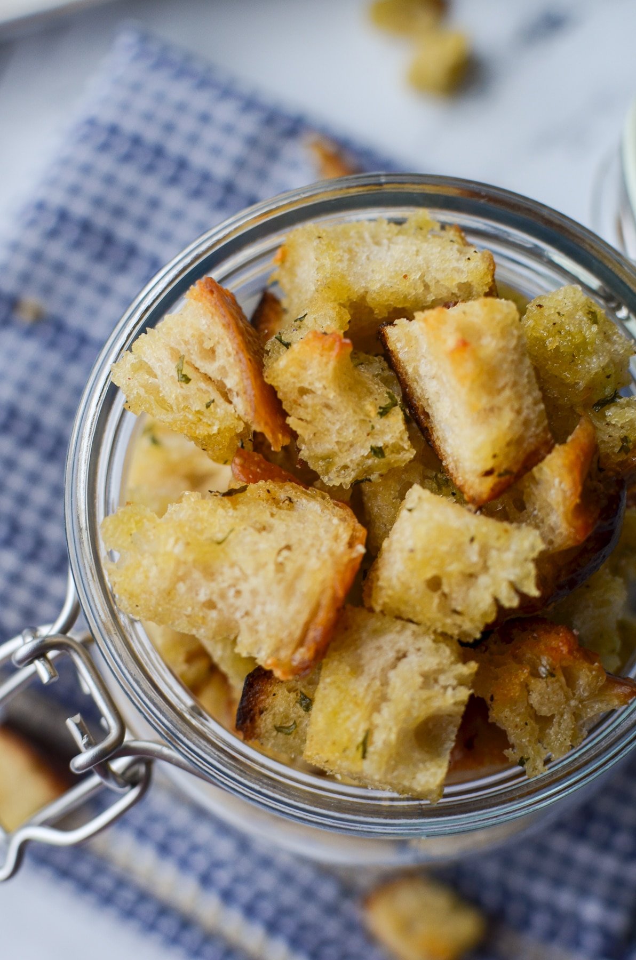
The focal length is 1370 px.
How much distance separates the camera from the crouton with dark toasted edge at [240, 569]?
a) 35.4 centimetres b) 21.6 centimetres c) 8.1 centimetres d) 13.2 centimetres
b)
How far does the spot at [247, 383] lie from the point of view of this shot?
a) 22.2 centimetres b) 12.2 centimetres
a)
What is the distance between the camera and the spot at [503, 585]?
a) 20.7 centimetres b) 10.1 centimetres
a)
